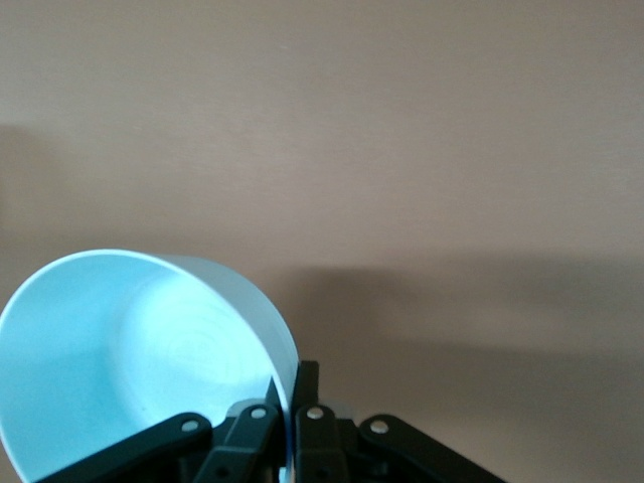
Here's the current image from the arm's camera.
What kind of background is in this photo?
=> A plain beige surface with shadows
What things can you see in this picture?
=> A light blue cup-like container, a black gripper and a plain beige surface with shadows are in view.
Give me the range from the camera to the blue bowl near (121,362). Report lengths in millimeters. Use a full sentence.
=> The image puts the blue bowl near (121,362) at a depth of 170 millimeters.
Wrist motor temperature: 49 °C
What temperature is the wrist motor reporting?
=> The wrist motor is reporting 49 °C.
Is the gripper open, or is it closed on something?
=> Closed on something
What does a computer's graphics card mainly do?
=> It mainly produces the images that are shown on the screen.
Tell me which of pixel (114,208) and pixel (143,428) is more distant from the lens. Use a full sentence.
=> Given pixel (114,208) and pixel (143,428), the farther one from the lens is pixel (114,208).
